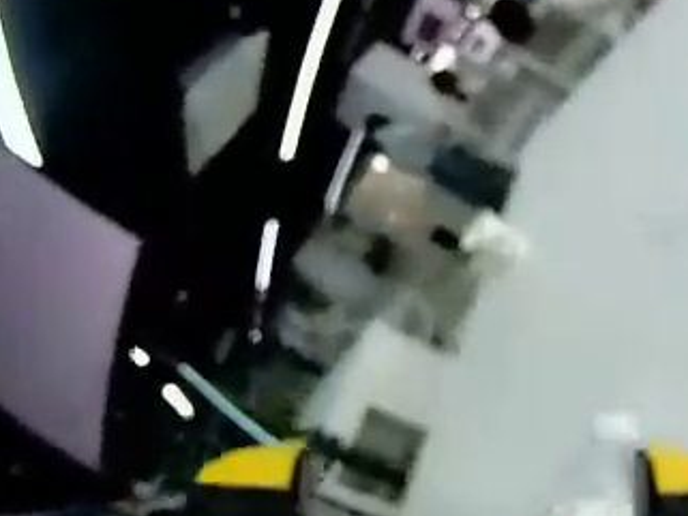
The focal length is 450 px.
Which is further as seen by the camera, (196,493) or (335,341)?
(335,341)

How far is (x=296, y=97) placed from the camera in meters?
4.86

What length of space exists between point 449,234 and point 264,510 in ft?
17.48

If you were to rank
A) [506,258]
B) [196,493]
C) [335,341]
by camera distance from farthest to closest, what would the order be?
[335,341]
[506,258]
[196,493]

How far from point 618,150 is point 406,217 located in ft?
15.88

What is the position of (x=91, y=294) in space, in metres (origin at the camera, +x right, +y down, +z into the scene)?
(-0.421, 0.058, 0.661)

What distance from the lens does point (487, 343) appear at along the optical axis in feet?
2.12

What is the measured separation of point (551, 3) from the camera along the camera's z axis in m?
1.83

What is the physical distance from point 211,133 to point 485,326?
3.21m

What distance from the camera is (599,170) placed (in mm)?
557

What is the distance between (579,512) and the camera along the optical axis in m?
0.21

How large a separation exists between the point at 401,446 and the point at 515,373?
6.145 ft

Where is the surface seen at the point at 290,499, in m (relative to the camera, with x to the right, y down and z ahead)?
(-0.014, 0.050, 0.086)

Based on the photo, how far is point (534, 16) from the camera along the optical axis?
1.90m

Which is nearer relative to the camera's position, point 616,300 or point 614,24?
point 616,300

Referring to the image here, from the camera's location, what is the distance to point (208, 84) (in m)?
2.95

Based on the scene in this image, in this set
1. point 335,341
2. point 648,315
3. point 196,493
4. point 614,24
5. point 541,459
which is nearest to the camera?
point 196,493

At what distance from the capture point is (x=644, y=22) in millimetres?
640

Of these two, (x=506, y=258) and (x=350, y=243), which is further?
(x=350, y=243)

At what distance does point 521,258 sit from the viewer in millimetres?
686

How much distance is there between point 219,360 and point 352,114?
3356 millimetres

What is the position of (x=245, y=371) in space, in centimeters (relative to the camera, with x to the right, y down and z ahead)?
(-119.4, 129.8, 513.7)

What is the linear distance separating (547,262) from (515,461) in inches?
11.62
